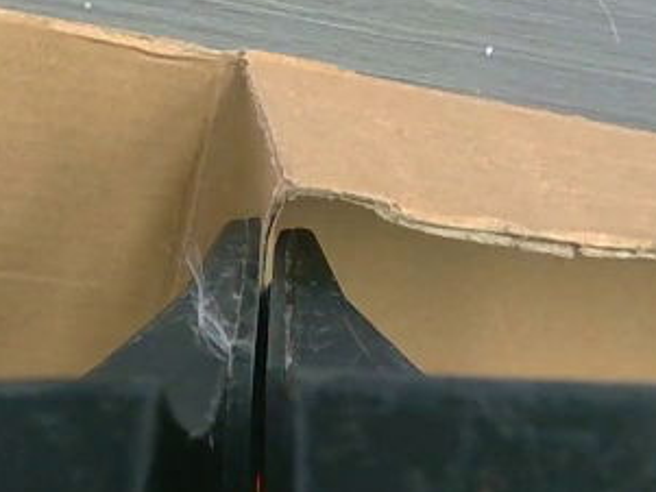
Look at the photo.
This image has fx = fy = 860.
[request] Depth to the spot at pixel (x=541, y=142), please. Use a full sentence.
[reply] Looking through the camera, the spot at pixel (x=541, y=142) is about 16.1 cm away.
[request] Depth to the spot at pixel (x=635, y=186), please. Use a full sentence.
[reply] Looking through the camera, the spot at pixel (x=635, y=186) is about 15.4 cm away.
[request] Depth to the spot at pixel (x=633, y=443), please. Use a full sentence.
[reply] Looking through the camera, the spot at pixel (x=633, y=443) is about 3.5 cm away.
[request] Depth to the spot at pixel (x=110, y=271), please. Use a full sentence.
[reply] Looking through the camera, the spot at pixel (x=110, y=271) is about 19.2 cm away.
